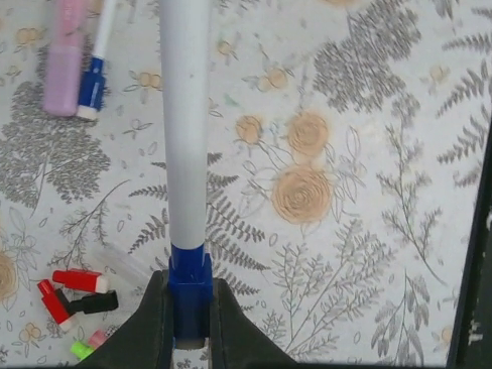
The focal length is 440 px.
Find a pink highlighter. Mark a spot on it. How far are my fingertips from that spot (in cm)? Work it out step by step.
Where the fingertips would meet: pixel (196, 283), depth ≈ 14.9 cm
Pink highlighter: pixel (59, 78), depth ≈ 29.2 cm
Ahead = object depth − fingertip depth = 29.2 − 14.9 = 14.3 cm
Right of the fingertips ≈ -9.4 cm
Down from the fingertips ≈ -12.0 cm
Total distance = √(ahead² + right² + down²) = √(14.3² + (-9.4)² + (-12.0)²) = 20.9 cm
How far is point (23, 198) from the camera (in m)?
0.320
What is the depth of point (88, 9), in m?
0.302
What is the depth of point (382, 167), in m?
0.288
